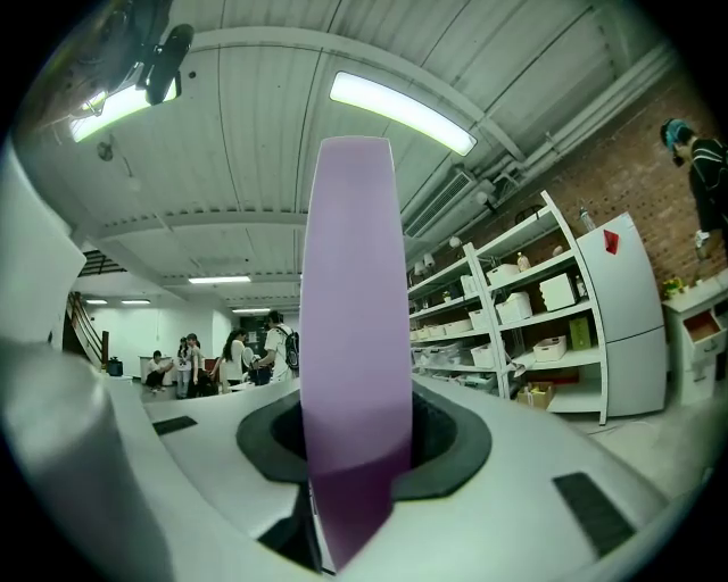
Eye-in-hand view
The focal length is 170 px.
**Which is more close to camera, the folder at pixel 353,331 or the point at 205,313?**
The folder at pixel 353,331 is closer to the camera.

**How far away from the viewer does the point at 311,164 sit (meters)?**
Estimated at 1.580 meters.

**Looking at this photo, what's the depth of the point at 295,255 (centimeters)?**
Its depth is about 332.0 centimeters.

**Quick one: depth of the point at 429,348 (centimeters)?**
Close to 240.9 centimeters.

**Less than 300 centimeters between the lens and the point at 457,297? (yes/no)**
yes

